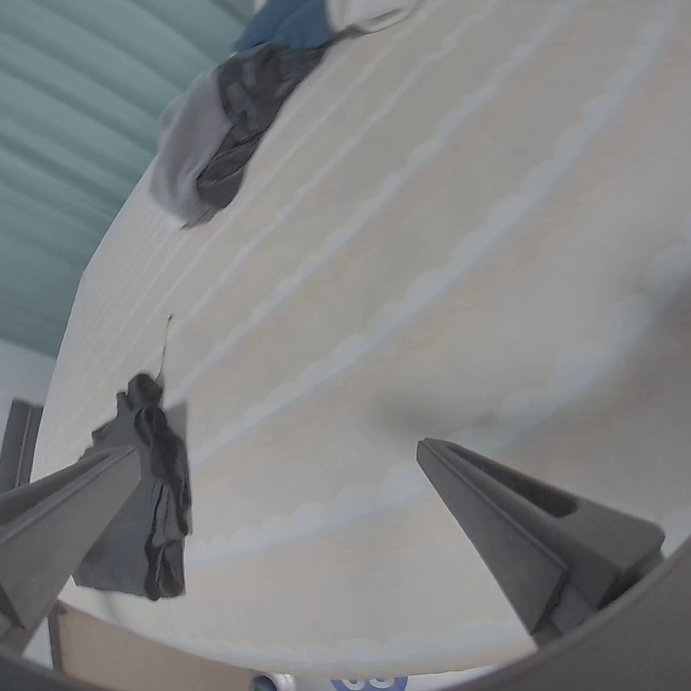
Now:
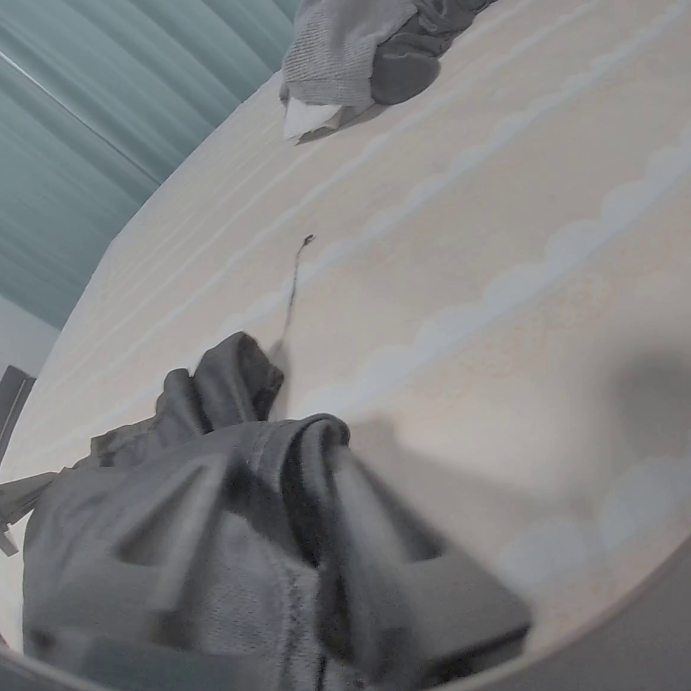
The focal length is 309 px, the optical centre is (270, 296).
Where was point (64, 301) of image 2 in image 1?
[53, 332]
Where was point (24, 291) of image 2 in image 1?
[15, 330]
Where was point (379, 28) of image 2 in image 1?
[200, 159]
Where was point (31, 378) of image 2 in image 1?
[37, 406]
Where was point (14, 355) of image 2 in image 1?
[17, 388]
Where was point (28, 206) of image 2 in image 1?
[3, 255]
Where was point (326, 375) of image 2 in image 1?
[170, 388]
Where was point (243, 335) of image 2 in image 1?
[139, 375]
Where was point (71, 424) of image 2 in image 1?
[82, 433]
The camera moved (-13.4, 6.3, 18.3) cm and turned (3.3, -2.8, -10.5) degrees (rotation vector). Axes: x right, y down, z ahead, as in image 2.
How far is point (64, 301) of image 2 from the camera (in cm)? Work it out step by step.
Match in image 1: (53, 332)
Lens distortion: too large to triangulate
Depth ≈ 201.4 cm
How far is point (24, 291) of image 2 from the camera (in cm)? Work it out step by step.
Match in image 1: (15, 330)
Lens distortion: too large to triangulate
Depth ≈ 192.3 cm
